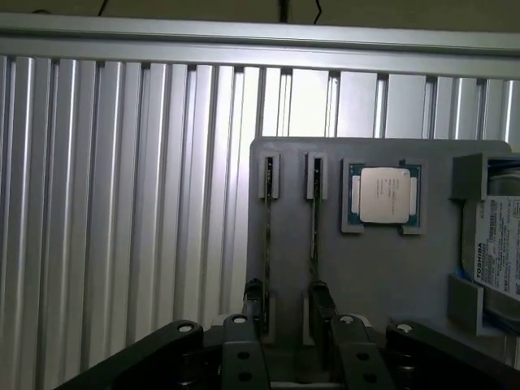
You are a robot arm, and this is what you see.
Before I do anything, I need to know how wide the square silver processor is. 3.8 centimetres
